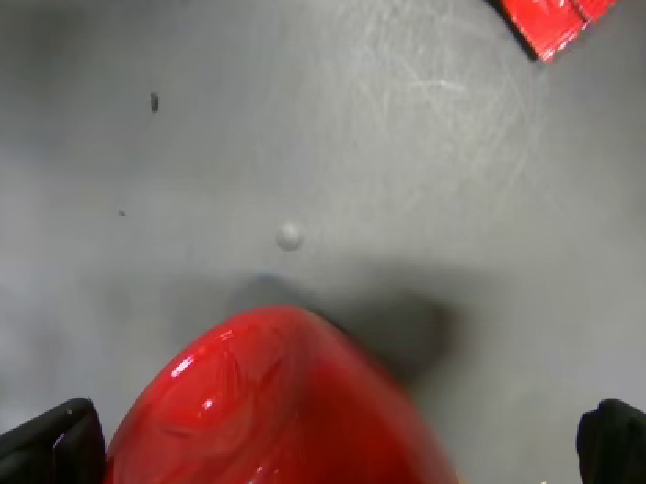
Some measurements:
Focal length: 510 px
> camera to the surface at (x=607, y=115) distance pls
Give it in cm. Tell me briefly.
Maybe 11.5 cm.
> Could you tell me how far apart the surface at (x=642, y=207) and the surface at (x=90, y=426) really are? Give it in cm. Tell me briefly.
Best guess: 13.2 cm.
> I'd like to know the distance between the surface at (x=607, y=7) and the surface at (x=314, y=268). Give it in cm. Tell me briefly.
Straight line: 8.9 cm.
> Say which is nearer to the lens: the surface at (x=430, y=368) or the surface at (x=607, y=7). Answer in a sentence.
The surface at (x=607, y=7) is closer to the camera.
> Which one is closer up, the surface at (x=90, y=426) or the surface at (x=314, y=268)? Tell me briefly.
The surface at (x=90, y=426).
> What distance is the surface at (x=235, y=132) from the camera at? Give it in cm. Tell me briefly.
Depth: 11.8 cm.
